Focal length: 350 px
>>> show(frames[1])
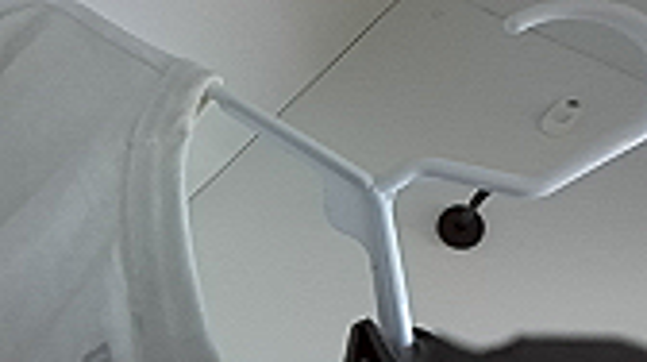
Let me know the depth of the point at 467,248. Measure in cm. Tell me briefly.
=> Roughly 31.7 cm from the viewpoint.
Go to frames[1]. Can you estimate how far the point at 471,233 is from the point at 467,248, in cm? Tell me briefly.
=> approx 1.5 cm
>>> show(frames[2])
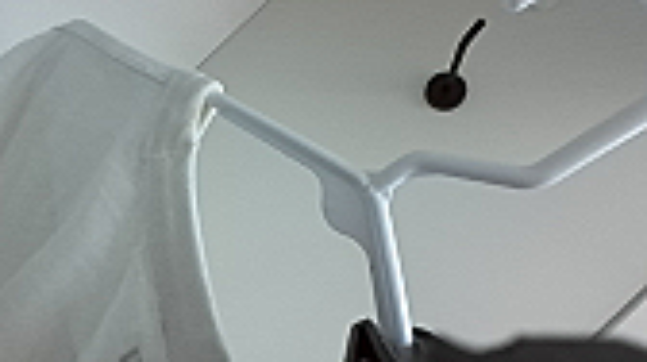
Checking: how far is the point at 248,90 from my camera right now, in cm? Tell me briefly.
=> Maybe 40.8 cm.
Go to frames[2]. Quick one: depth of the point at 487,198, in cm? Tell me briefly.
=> About 33.8 cm from the camera.
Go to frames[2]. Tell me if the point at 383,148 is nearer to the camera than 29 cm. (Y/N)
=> N
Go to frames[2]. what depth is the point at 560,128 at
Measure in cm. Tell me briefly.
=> 34.0 cm, roughly.
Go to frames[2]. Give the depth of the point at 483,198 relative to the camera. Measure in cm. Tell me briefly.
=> Depth: 33.8 cm.
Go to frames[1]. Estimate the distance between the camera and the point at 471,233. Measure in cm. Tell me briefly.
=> Depth: 32.0 cm.
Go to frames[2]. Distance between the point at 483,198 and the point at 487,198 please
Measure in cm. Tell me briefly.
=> They're about 0.4 cm apart.
